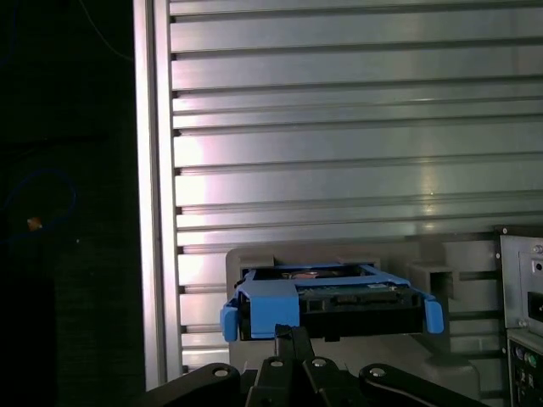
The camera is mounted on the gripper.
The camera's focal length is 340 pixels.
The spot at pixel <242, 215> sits 34 centimetres from the camera.
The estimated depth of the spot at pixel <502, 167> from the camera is 34 centimetres.
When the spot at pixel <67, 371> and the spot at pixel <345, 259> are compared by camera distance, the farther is the spot at pixel <67, 371>.
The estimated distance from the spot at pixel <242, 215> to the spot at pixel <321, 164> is 9 centimetres.
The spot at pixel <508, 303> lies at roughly 32 centimetres from the camera.
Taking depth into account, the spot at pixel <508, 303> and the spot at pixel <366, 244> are 15 centimetres apart.
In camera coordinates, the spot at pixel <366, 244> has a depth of 34 centimetres.
